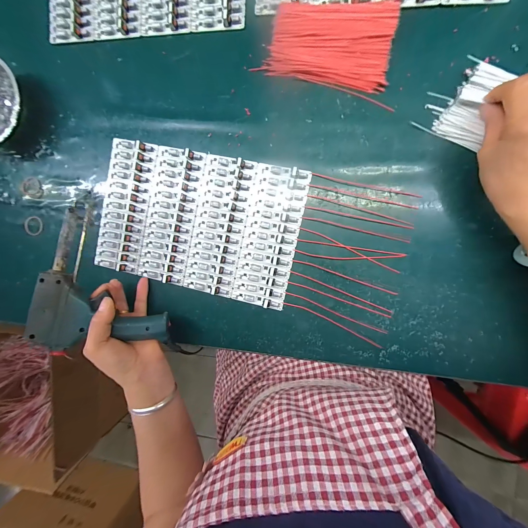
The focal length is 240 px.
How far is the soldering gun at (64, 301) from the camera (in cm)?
31.2
